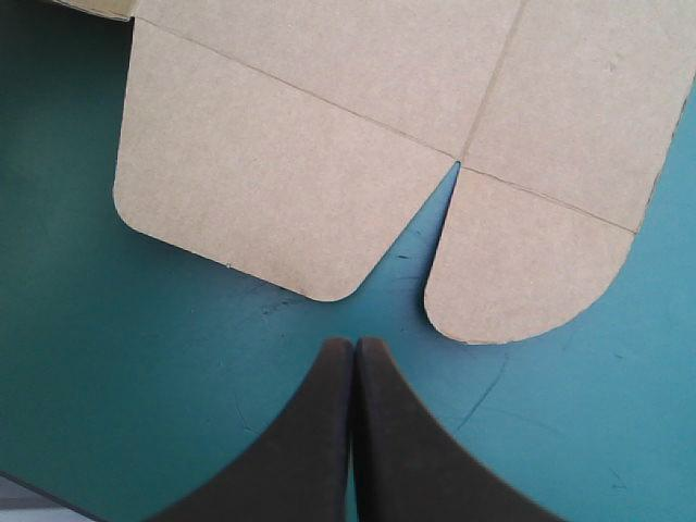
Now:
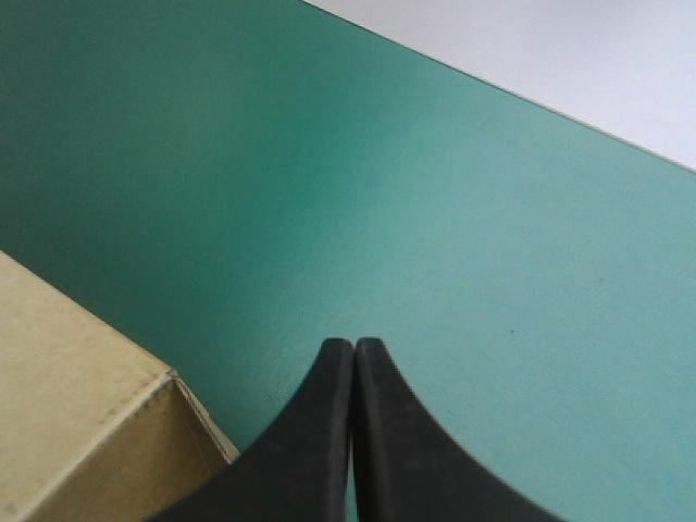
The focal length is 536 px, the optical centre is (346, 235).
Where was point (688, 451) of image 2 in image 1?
out of view
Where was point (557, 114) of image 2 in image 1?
out of view
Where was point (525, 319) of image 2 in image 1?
out of view
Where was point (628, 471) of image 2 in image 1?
out of view
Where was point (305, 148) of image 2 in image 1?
out of view
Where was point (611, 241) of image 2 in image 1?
out of view
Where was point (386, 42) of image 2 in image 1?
out of view
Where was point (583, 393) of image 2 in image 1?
out of view
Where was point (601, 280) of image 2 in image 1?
out of view
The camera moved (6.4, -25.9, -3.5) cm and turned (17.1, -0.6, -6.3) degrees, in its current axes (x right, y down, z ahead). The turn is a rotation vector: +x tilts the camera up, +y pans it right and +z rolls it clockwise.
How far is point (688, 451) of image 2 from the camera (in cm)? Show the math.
Same point in image 1: out of view, so can't triangulate
Estimated depth ≈ 39.4 cm
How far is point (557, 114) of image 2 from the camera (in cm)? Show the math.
Same point in image 1: out of view, so can't triangulate
Estimated depth ≈ 51.3 cm
